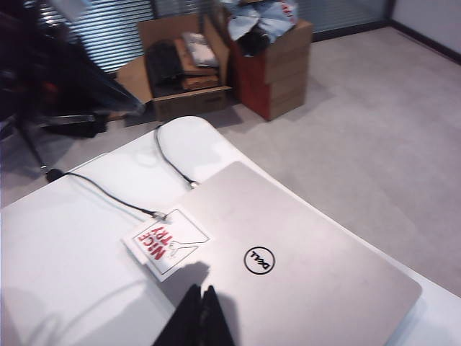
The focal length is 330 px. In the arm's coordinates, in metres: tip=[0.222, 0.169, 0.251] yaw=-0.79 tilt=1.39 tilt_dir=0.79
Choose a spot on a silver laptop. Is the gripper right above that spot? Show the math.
Silver laptop: at (295, 281)
Going straight down, the gripper lands: below the image
Offset right in the image: about 0.081 m
Offset up in the image: about 0.167 m
Image right, in the arm's axes = (cos(yaw), sin(yaw)) = (cos(-0.79), sin(-0.79)) = (0.704, -0.710)
Image up, in the arm's axes = (-sin(yaw), cos(yaw)) = (0.710, 0.704)
Move = offset right * image right + offset up * image up = 0.081 * (0.704, -0.710) + 0.167 * (0.710, 0.704) = (0.176, 0.060) m
New position = tip + move = (0.222, 0.169) + (0.176, 0.060) = (0.398, 0.229) m
Distance to move = sqrt(0.176^2 + 0.060^2) = 0.186 m
Lined up (within 0.02 m)? 0.186 >= 0.02, so no
